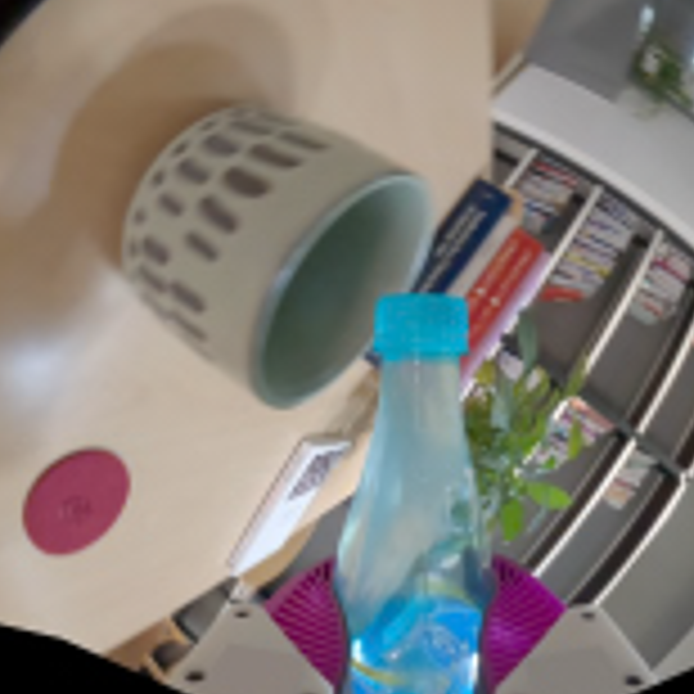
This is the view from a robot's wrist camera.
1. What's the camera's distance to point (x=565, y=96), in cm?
about 169.1 centimetres
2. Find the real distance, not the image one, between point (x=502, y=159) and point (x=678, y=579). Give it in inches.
about 115.9 inches
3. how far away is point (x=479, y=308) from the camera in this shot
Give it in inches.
about 16.5 inches
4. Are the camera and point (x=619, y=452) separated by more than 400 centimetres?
no
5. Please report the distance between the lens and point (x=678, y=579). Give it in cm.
about 143.4 centimetres
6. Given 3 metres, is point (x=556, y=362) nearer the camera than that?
yes
